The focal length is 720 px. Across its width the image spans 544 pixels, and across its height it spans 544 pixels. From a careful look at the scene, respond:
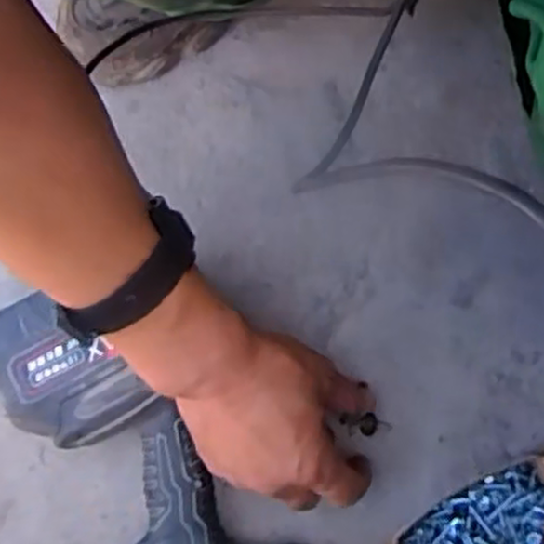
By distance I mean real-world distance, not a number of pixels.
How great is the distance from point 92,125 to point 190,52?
0.872 ft

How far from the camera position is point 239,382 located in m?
0.404

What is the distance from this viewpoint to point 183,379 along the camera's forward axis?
0.394 meters

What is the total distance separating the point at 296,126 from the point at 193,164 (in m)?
0.084

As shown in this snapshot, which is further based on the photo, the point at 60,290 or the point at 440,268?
the point at 440,268

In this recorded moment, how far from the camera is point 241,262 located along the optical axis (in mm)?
537

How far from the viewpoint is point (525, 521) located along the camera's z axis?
45.6 cm

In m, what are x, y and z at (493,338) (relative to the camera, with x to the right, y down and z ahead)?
(0.157, 0.046, 0.510)

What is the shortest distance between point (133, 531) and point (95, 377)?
4.78 inches

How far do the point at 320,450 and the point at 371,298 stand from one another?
140mm

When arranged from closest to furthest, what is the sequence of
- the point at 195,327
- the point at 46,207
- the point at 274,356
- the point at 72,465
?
the point at 46,207
the point at 195,327
the point at 274,356
the point at 72,465

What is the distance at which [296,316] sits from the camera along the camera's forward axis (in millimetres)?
525

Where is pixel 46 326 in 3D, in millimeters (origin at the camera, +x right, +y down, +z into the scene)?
(-136, 30, 465)

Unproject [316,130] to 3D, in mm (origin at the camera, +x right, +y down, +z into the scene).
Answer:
(35, -111, 550)

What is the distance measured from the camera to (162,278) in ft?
1.175

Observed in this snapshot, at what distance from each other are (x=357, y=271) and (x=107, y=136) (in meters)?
0.247

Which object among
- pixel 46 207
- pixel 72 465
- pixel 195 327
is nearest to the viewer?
pixel 46 207

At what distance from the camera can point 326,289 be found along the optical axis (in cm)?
52.7

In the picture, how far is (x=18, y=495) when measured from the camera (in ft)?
1.712

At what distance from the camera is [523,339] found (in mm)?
508

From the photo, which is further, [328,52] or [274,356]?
[328,52]

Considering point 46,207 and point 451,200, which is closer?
point 46,207

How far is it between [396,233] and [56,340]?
0.242 meters
